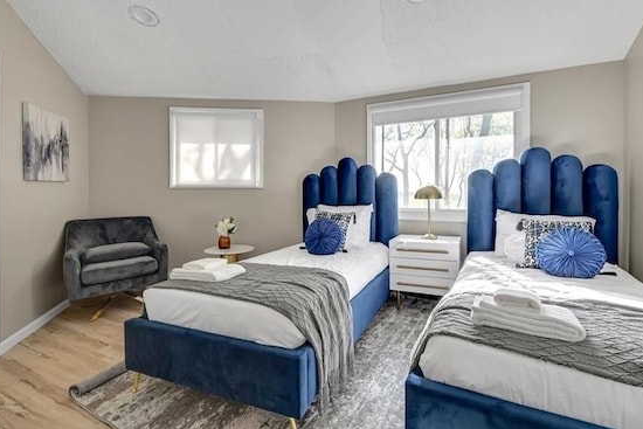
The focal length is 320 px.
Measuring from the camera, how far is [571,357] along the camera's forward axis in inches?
41.7

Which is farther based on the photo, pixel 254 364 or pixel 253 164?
pixel 253 164

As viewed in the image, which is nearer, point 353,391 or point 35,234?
point 353,391

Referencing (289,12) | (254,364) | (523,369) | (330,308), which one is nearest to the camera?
(523,369)

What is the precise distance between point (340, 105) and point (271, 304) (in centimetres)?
291

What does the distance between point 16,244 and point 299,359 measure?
2777mm

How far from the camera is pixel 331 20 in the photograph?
2.61 metres

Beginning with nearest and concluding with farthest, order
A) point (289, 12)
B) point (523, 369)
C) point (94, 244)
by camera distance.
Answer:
point (523, 369)
point (289, 12)
point (94, 244)

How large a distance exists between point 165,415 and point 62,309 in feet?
7.83

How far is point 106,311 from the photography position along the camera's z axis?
3.33 meters

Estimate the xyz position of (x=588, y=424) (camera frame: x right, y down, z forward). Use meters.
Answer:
(0.85, 0.67, 0.99)

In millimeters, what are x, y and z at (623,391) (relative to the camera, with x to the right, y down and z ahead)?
(947, 552, 964)

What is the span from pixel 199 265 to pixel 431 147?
261 centimetres

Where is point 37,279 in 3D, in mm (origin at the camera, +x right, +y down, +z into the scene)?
(-2523, 578, 3081)

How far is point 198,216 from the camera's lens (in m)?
4.05

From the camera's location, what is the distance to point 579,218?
7.85 ft

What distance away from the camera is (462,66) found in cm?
291

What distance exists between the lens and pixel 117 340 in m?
2.73

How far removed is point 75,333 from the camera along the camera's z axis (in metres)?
2.89

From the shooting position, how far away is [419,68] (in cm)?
304

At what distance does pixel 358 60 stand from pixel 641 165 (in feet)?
8.14

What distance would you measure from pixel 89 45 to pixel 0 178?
145 centimetres

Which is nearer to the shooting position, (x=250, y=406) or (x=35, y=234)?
(x=250, y=406)
